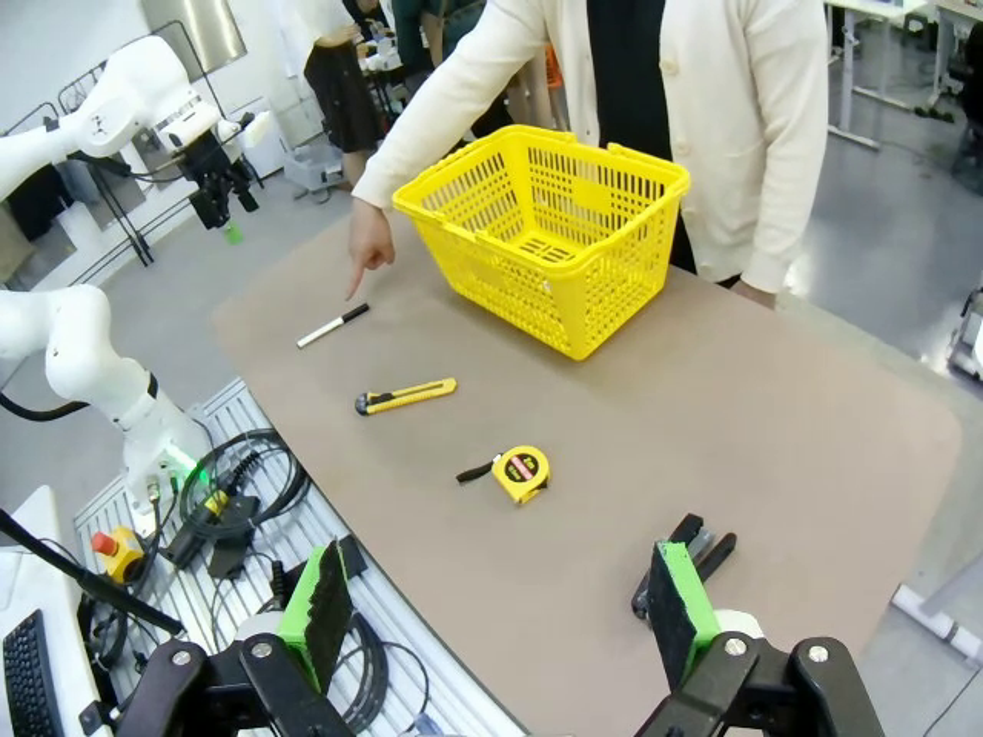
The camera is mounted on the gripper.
[request] Let me know whether the basket exceeds 50 cm in width.
[reply] No
[request] Measure how far the basket located at x=547, y=229 and the tape measure located at x=519, y=469 are from each other.
[reply] 46.3 cm
